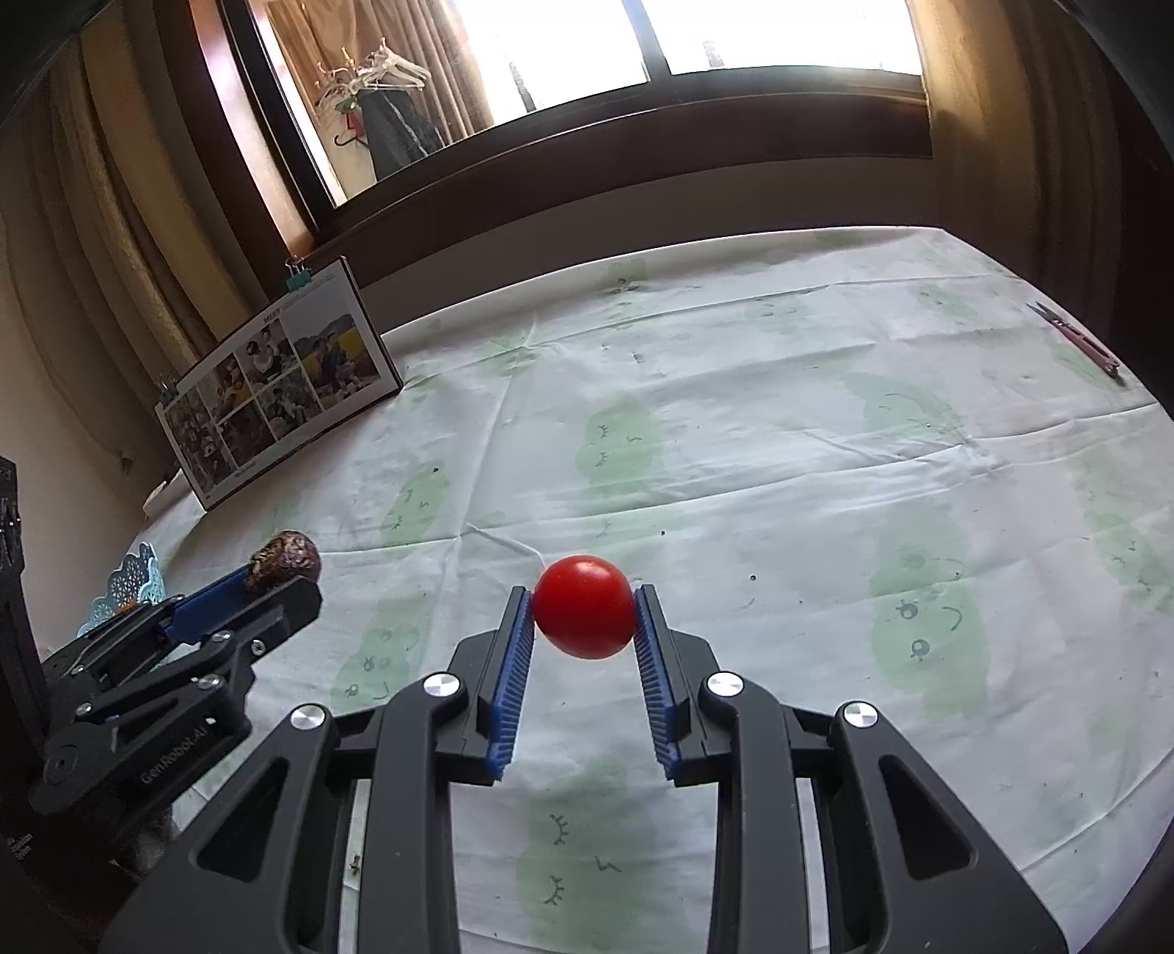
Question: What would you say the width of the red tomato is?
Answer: approx. 26 mm

